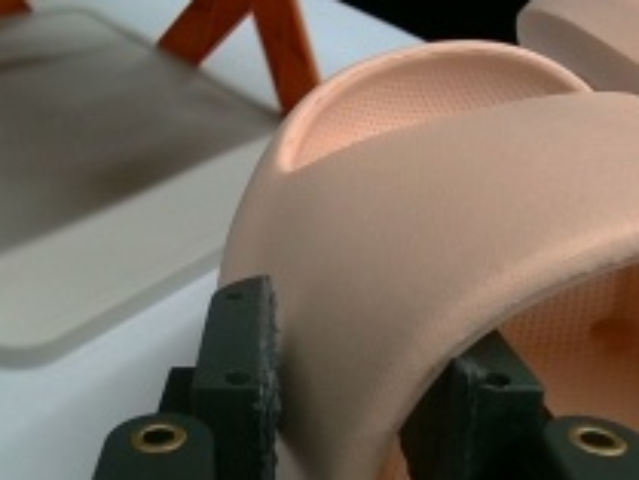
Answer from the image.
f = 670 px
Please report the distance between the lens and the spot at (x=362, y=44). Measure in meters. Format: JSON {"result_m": 0.583}
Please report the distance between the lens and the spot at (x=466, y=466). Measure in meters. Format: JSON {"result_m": 0.074}
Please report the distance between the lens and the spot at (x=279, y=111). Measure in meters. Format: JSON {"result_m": 0.419}
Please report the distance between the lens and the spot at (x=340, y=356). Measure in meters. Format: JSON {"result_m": 0.085}
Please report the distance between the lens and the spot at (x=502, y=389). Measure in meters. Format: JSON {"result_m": 0.071}
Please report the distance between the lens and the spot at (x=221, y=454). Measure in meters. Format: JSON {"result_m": 0.073}
